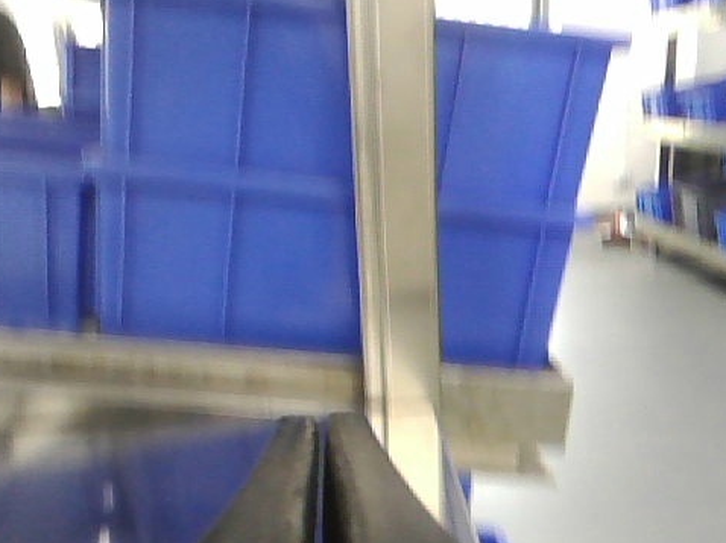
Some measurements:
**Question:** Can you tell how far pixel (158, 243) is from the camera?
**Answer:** ~69.4 cm

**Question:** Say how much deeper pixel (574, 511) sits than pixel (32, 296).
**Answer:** ~138.0 cm

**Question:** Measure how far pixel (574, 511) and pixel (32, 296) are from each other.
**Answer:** ~177.2 cm

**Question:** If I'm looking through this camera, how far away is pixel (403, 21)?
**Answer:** ~57.3 cm

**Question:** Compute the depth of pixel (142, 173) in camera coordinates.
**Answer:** ~66.2 cm

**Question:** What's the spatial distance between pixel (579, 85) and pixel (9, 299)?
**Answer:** ~58.1 cm

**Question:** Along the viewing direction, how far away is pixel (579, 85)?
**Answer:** ~70.1 cm

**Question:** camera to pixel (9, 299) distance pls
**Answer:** ~73.2 cm

